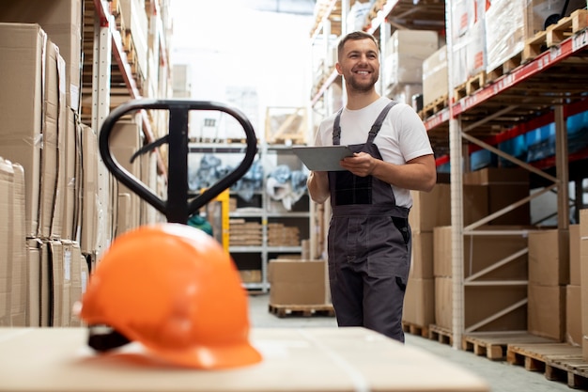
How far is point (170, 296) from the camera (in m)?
1.146
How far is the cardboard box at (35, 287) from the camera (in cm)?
298.0
